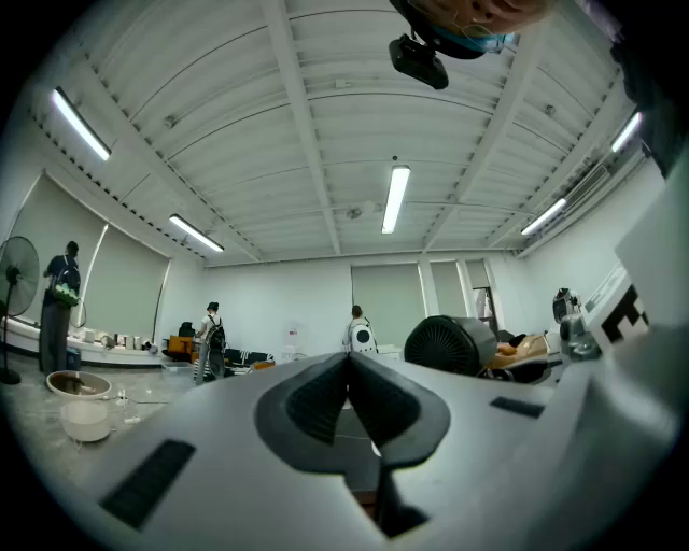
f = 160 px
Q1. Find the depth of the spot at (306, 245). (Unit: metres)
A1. 3.31

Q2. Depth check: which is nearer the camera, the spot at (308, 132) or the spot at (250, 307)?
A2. spot at (308, 132)

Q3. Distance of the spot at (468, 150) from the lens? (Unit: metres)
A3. 1.29

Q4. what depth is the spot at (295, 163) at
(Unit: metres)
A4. 1.54

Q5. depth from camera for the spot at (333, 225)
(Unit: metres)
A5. 2.42

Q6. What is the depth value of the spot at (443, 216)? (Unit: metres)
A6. 2.36

